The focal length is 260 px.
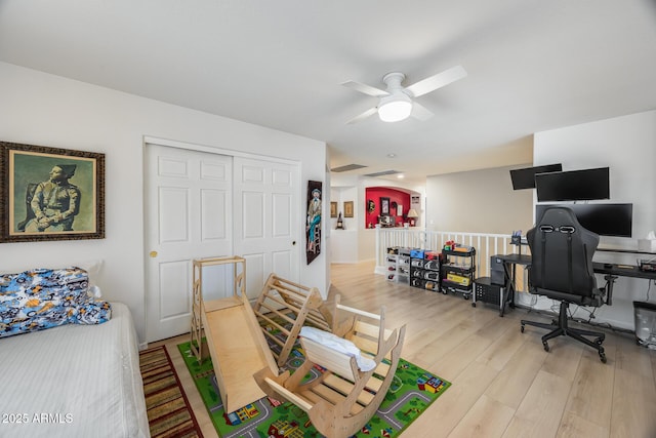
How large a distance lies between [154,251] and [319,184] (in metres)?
2.22

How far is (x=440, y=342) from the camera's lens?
8.65 ft

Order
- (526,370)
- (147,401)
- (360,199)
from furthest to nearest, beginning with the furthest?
(360,199) > (526,370) > (147,401)

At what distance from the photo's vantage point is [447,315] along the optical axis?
3.32 meters

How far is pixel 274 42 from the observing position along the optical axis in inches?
65.3

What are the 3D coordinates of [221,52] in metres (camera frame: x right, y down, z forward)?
(-0.74, -1.15, 1.78)

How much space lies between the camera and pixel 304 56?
1.80 m

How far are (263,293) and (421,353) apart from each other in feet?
5.41

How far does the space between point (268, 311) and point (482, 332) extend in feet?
8.23

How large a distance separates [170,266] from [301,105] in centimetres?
215

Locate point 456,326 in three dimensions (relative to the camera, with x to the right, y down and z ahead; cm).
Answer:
(150, 126, 299)

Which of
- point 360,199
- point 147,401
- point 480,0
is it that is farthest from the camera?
point 360,199

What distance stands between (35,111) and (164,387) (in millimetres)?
2373

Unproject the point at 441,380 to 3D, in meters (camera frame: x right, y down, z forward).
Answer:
(0.89, 1.27, 2.02)

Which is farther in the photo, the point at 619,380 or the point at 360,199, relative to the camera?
the point at 360,199

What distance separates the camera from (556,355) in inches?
93.7

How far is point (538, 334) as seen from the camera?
280 cm

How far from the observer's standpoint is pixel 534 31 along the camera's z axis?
5.02ft

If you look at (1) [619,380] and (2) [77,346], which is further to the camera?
(1) [619,380]

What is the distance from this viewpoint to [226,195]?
3039mm

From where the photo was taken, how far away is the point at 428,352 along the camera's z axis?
244 centimetres

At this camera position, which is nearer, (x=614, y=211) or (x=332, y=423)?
(x=332, y=423)

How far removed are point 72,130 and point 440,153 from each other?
4795 millimetres
